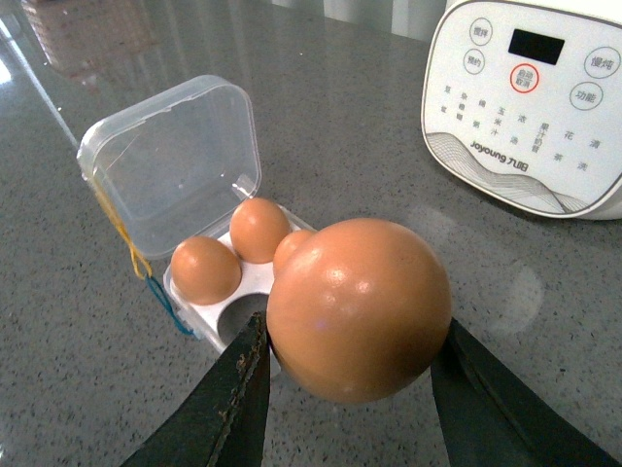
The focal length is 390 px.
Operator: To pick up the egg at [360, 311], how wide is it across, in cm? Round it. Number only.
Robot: 4
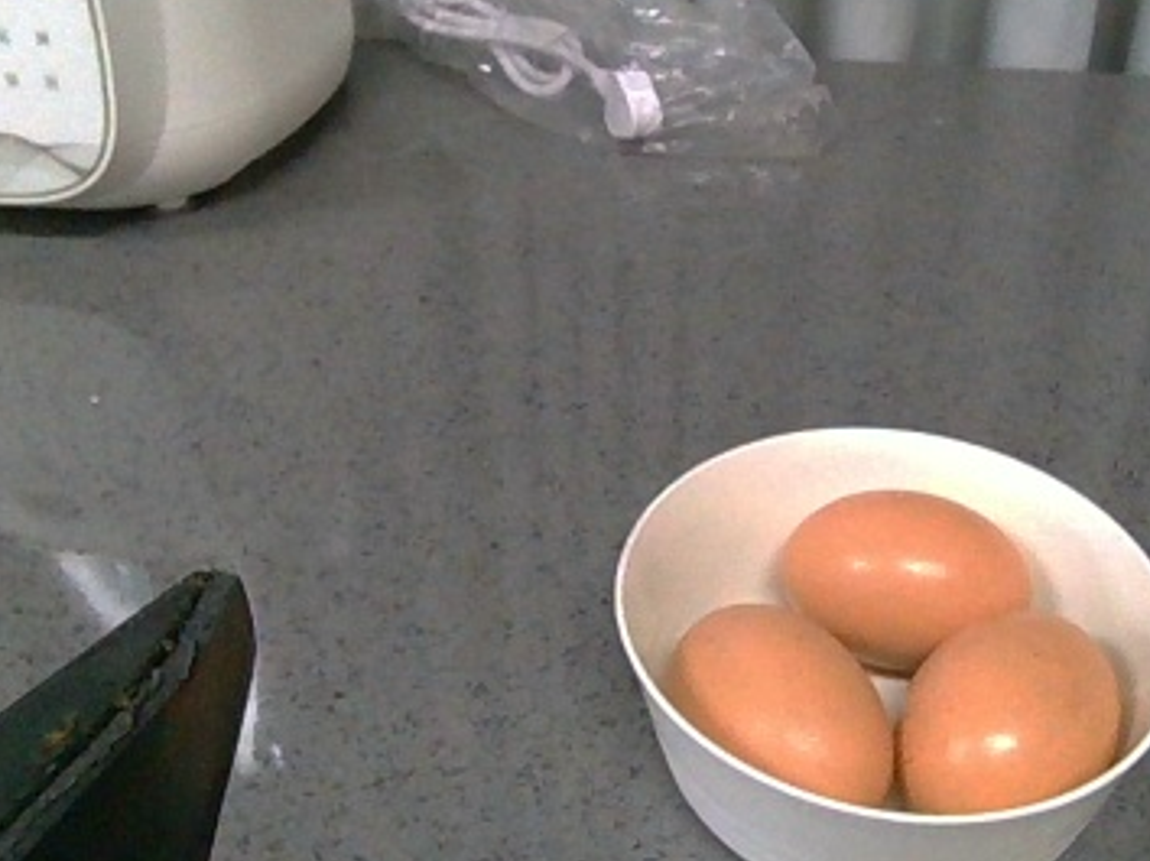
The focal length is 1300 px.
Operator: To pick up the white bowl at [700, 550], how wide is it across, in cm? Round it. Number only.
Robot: 11
